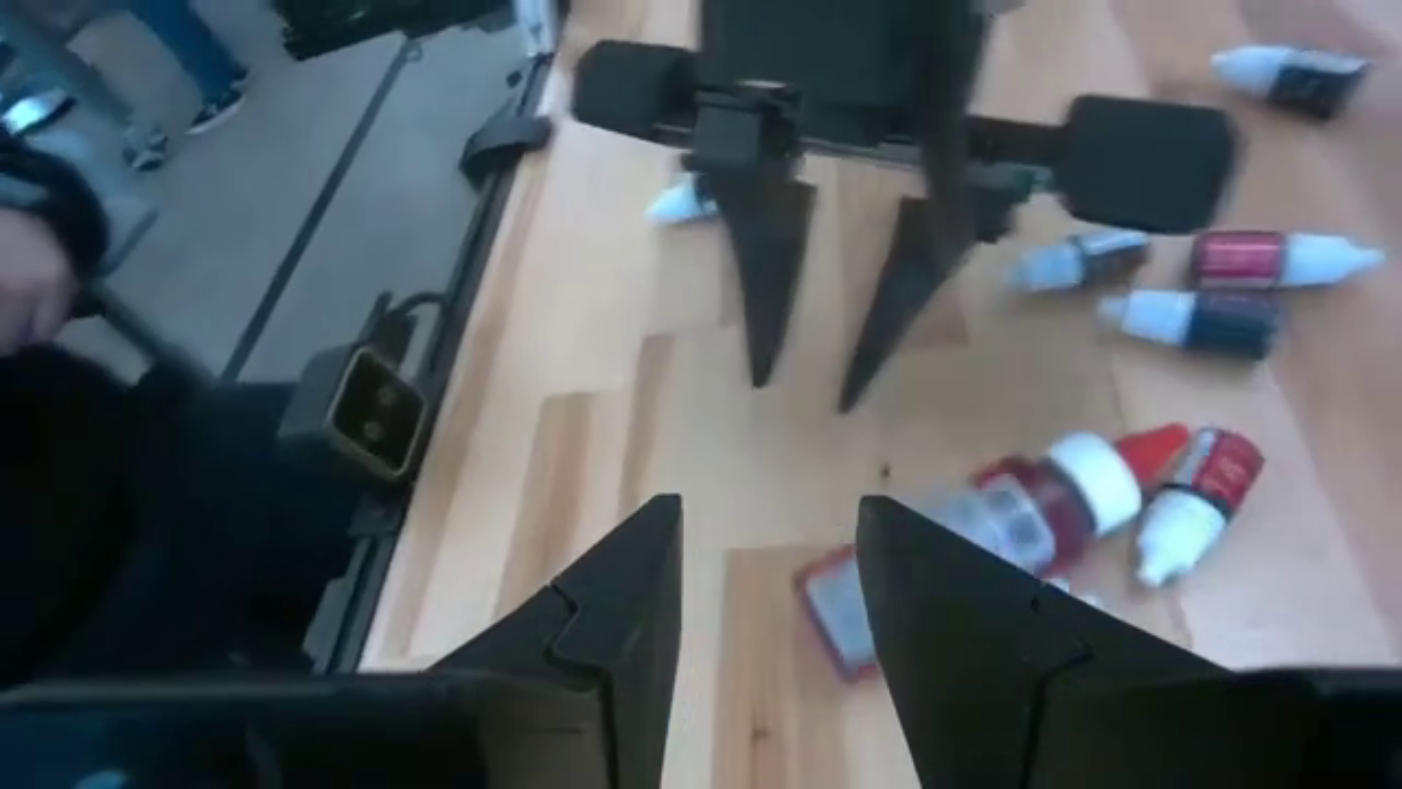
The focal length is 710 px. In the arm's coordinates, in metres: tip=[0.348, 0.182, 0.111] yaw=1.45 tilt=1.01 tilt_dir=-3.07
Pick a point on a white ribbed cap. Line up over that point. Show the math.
White ribbed cap: pixel (1083, 452)
Where the gripper would land: (865, 703)
Gap right in the picture ≈ 0.072 m
Gap up in the picture ≈ 0.055 m
Picture right, in the arm's axes = (cos(yaw), sin(yaw)) = (cos(1.45), sin(1.45)) = (0.121, 0.993)
Picture up, in the arm's axes = (-sin(yaw), cos(yaw)) = (-0.993, 0.121)
Move = gap right · picture right + gap up · picture up = 0.072 · (0.121, 0.993) + 0.055 · (-0.993, 0.121) = (-0.046, 0.078) m
New position = tip + move = (0.348, 0.182) + (-0.046, 0.078) = (0.302, 0.260) m
Distance to move = √((-0.046)² + 0.078²) = 0.091 m
Lined up to begin with (within 0.02 m)? 0.091 ≥ 0.02, so no
